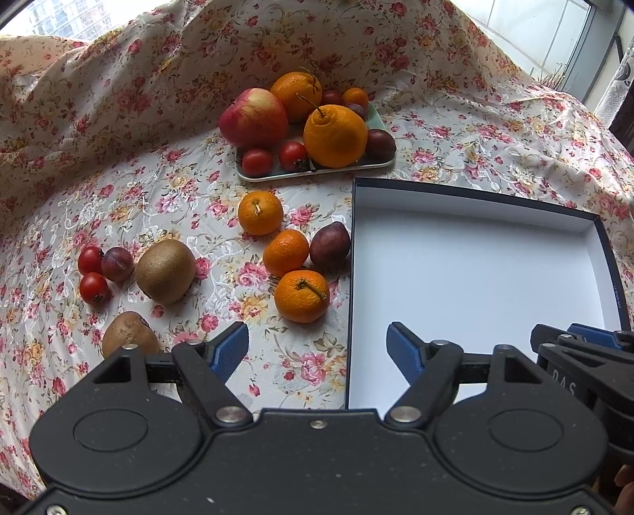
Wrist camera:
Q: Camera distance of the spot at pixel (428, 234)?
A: 27.7 centimeters
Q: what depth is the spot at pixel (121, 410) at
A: 5.2 centimeters
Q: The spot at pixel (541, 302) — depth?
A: 24.0 centimeters
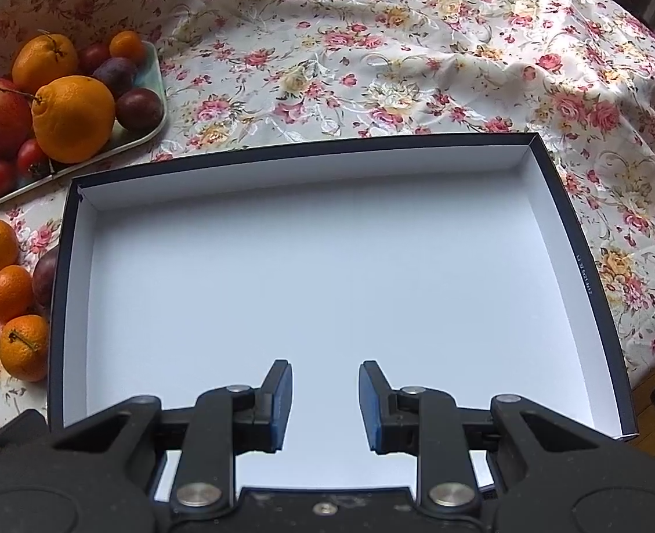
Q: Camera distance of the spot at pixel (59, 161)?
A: 28.3 centimeters
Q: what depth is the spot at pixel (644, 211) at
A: 30.5 centimeters
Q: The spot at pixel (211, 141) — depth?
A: 31.0 centimeters
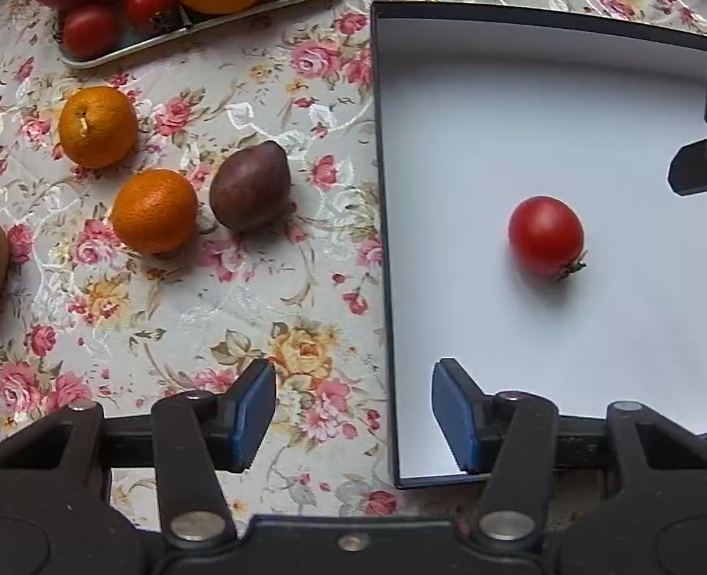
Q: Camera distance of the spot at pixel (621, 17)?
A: 27.2 centimeters
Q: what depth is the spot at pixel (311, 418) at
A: 22.7 centimeters
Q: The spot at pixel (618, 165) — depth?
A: 25.1 centimeters
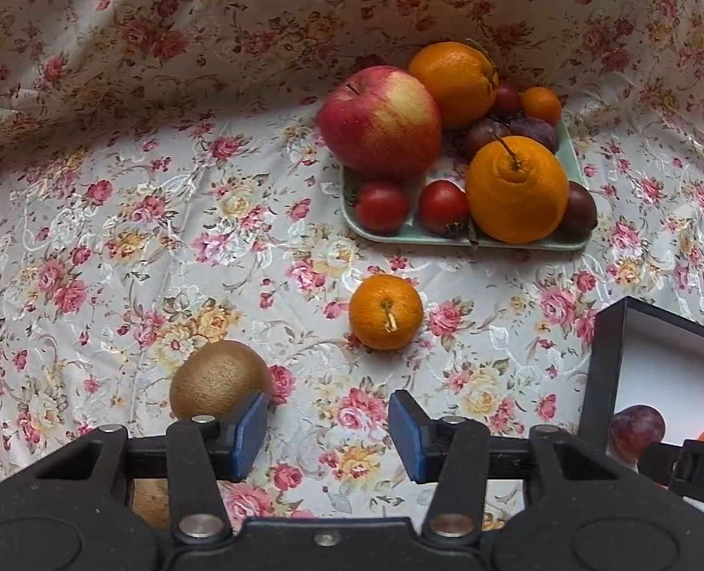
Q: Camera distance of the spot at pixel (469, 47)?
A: 26.2 centimeters
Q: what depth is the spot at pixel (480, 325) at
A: 26.0 centimeters
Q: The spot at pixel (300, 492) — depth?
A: 22.3 centimeters
